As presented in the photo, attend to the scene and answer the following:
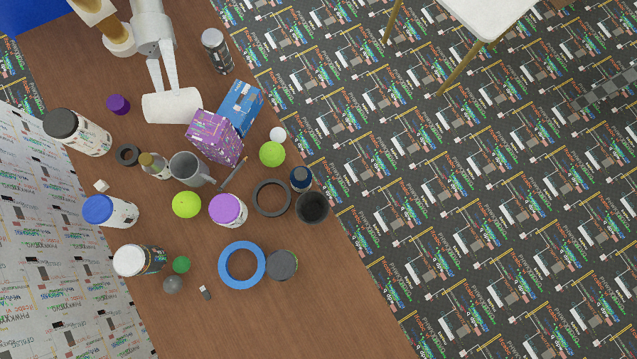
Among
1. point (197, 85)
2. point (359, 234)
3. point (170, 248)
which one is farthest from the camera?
point (359, 234)

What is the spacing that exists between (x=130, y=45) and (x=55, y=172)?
24.02 inches

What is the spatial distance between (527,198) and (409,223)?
565 millimetres

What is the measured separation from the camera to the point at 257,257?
802 mm

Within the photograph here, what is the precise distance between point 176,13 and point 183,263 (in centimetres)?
69.5

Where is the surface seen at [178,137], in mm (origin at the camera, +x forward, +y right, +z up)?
(883, -367, 109)

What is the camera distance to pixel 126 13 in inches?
37.64

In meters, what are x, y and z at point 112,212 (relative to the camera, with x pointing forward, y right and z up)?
(0.722, -0.440, -0.071)

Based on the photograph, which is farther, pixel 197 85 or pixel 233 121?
pixel 197 85

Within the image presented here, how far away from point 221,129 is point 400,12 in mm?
1425

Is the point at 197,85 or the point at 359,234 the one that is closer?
the point at 197,85

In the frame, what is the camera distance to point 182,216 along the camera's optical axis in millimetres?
797

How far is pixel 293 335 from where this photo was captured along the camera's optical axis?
79.0 cm

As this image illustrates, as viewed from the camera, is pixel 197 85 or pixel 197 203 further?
pixel 197 85

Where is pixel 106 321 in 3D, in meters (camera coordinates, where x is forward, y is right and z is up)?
(1.028, -0.643, -0.431)

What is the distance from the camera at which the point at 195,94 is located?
29.20 inches

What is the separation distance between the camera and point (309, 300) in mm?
808

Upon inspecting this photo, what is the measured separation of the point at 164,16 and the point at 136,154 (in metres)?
0.339

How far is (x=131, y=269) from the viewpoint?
0.693 m

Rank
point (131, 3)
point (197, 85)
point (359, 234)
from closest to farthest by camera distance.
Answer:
point (131, 3) < point (197, 85) < point (359, 234)

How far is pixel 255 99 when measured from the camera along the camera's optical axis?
0.838 metres

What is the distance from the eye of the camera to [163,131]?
0.886 metres

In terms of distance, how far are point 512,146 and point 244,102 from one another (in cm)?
134.5
